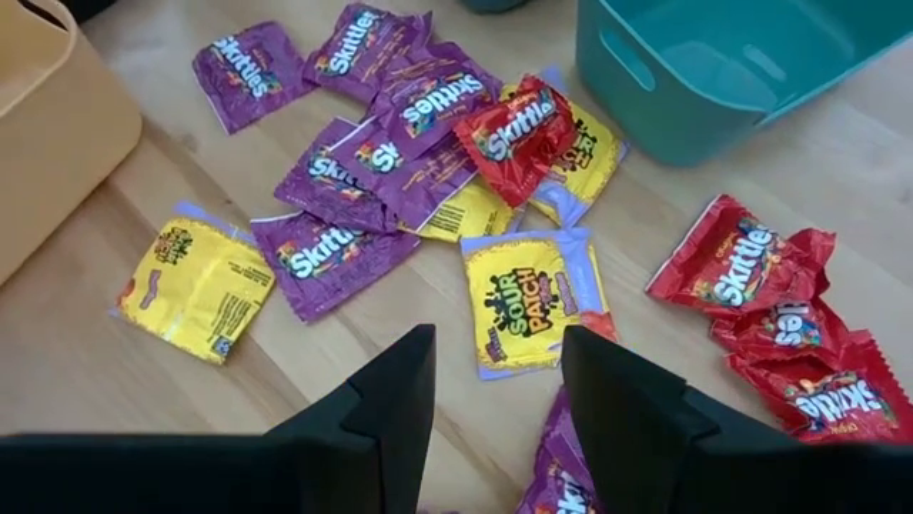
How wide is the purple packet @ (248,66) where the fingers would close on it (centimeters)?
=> 7.1 centimeters
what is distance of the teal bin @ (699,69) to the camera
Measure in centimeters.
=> 31.8 centimeters
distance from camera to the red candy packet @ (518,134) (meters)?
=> 0.260 meters
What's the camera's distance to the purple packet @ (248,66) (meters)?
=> 0.328 meters
